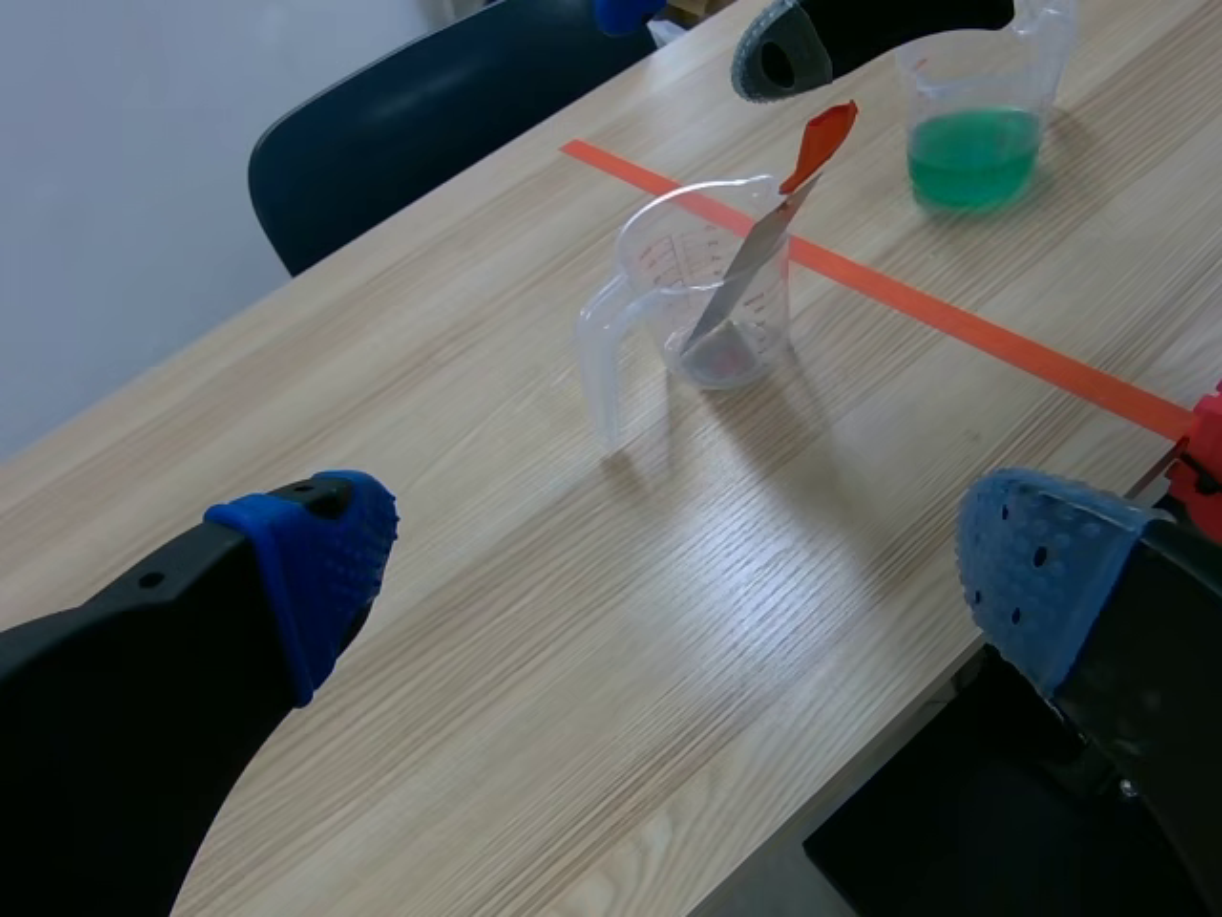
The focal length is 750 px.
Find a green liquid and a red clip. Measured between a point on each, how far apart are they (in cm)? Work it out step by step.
Green liquid: pixel (969, 157), depth ≈ 44.5 cm
Red clip: pixel (1194, 476), depth ≈ 32.2 cm
Gap in the image plane ≈ 19.5 cm
Depth gap = 44.5 − 32.2 = 12.3 cm
Total distance = √(gap in the image plane² + depth gap²) = √(19.5² + 12.3²) = 23.1 cm
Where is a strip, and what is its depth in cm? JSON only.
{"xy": [1131, 402], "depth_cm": 35.3}
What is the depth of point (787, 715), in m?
0.308
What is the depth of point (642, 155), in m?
0.620
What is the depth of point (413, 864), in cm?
31.0
